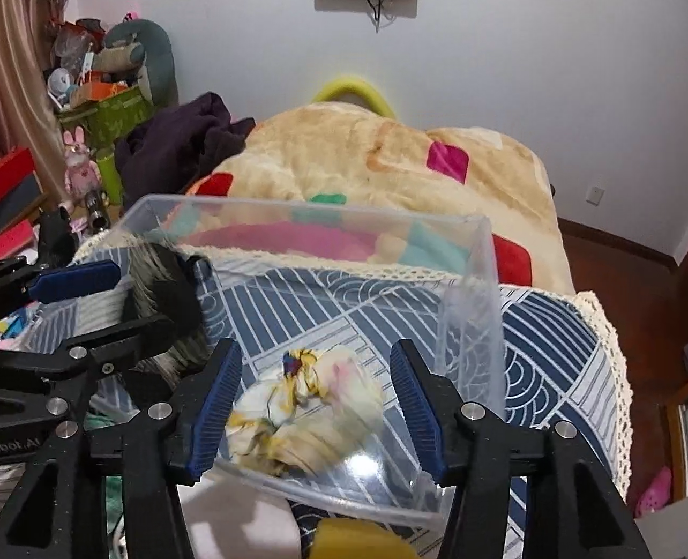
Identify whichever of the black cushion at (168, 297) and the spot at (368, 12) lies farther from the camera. the spot at (368, 12)
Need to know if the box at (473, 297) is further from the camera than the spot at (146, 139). no
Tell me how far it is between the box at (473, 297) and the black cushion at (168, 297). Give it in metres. approximately 0.166 m
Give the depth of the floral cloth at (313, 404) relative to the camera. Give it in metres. approximately 0.166 m
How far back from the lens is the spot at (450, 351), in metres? approximately 0.207 m
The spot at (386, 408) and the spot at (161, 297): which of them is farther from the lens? the spot at (386, 408)
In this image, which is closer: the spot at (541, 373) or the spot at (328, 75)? the spot at (541, 373)
